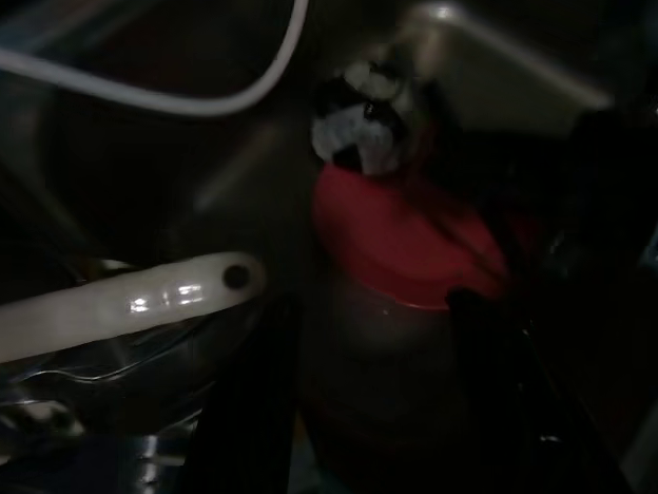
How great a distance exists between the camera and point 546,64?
0.48m

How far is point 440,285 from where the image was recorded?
1.208ft

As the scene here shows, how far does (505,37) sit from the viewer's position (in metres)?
0.48

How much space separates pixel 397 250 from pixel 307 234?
84 millimetres

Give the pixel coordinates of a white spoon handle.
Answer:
[116, 302]

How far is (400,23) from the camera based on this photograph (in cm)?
48.2

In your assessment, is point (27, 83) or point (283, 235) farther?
point (283, 235)

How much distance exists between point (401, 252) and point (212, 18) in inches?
9.45

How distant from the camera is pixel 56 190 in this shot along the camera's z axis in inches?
9.18

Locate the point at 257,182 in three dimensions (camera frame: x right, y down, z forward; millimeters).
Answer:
(-69, -63, 415)

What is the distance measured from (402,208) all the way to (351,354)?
148mm

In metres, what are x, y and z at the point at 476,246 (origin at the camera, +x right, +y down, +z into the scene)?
(0.131, 0.000, 0.380)

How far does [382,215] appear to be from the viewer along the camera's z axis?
406 millimetres

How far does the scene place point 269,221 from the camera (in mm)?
403

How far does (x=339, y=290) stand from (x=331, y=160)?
5.15 inches

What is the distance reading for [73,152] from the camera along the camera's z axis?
0.812 feet

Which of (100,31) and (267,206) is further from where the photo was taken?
(267,206)
